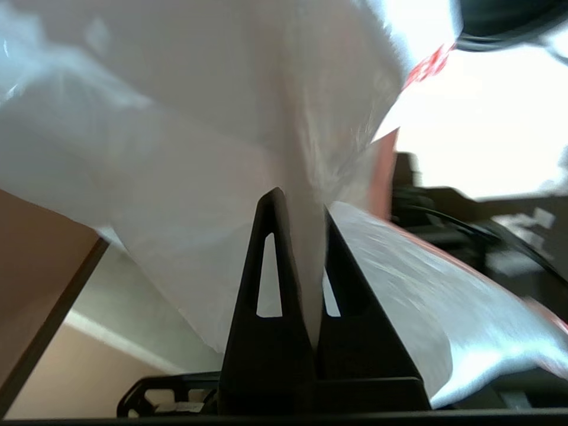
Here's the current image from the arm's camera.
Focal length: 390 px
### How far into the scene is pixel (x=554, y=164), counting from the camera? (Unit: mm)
742 millimeters

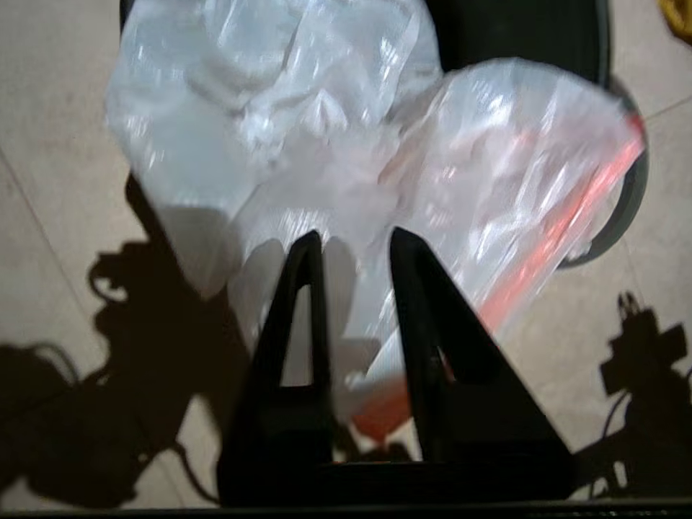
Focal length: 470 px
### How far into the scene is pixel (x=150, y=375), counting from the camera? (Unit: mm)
458 millimeters

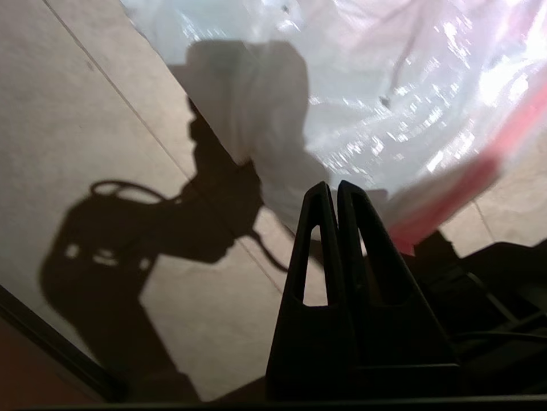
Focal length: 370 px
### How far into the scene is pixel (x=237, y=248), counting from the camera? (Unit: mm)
523 millimeters

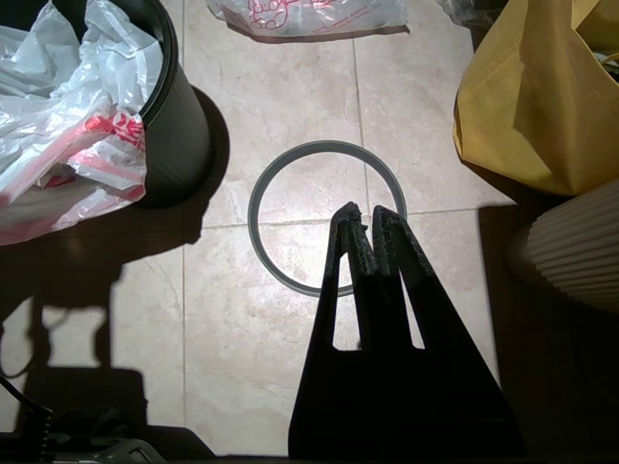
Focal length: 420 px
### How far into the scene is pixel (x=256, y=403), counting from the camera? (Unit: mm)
641 millimeters

